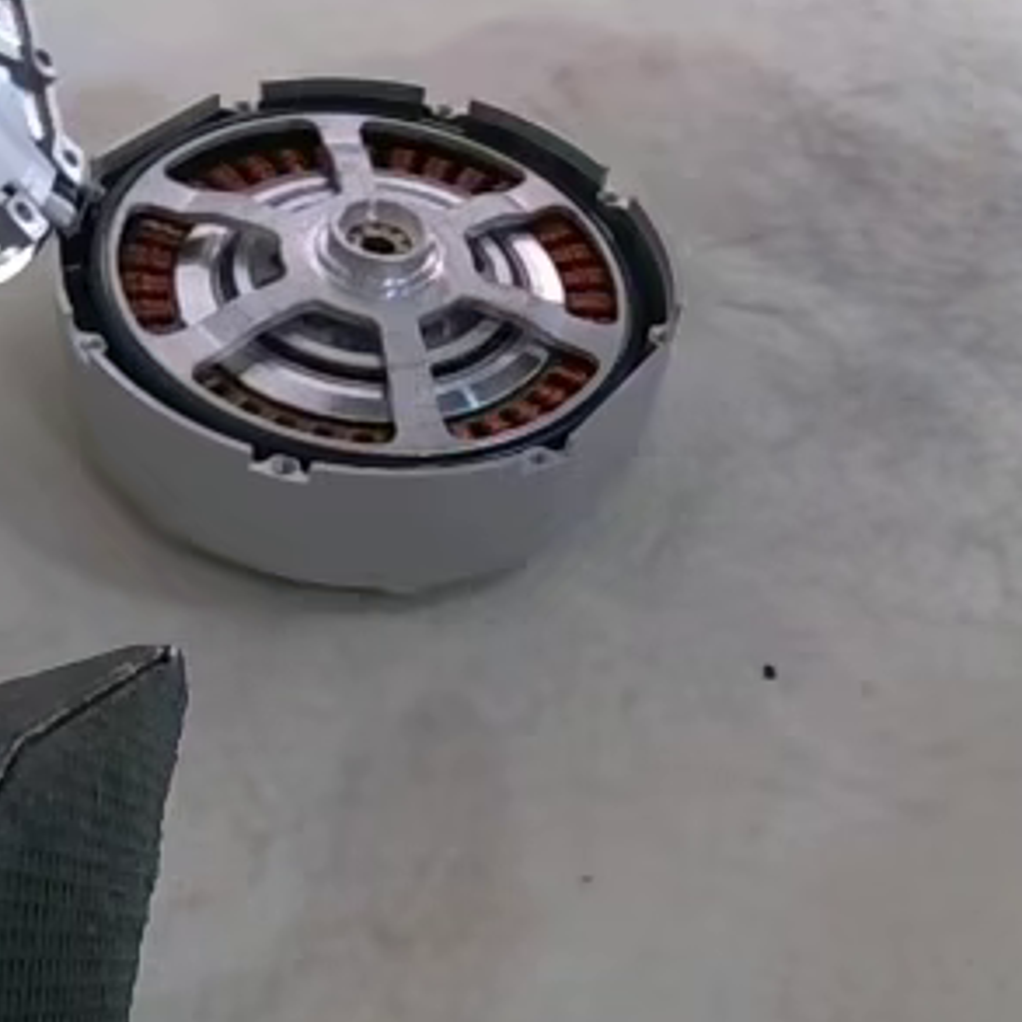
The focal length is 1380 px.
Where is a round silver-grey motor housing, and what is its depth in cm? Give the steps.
Position in the image: (367, 315)
Edge pixels: (66, 266), (650, 405)
Size in pixels = √((650 - 66)² + (405 - 266)²) = 600 px
Physical size ≈ 9.3 cm
Distance from the camera = focal length · physical size / size in pixels = 1380 · 9.3 / 600 = 21.4 cm
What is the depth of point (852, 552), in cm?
23.8
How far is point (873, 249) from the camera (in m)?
0.30
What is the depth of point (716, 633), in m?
0.22
